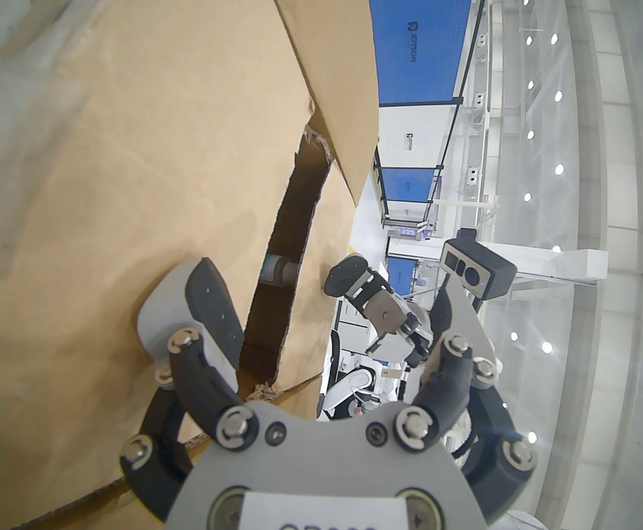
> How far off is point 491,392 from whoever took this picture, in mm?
74 millimeters
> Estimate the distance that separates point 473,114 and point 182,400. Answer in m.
7.036 meters
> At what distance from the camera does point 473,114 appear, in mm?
5214 millimeters
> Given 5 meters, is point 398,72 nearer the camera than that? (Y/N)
Y
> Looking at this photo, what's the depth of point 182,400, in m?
0.067 meters
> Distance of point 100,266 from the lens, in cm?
7.5 centimeters
